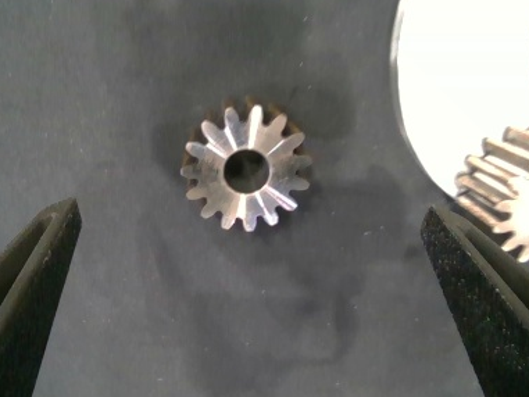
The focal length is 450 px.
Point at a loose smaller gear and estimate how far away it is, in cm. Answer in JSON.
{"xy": [243, 168], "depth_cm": 15.5}
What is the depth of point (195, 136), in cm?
16.7
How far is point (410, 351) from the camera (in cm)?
21.4
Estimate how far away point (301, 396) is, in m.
0.224
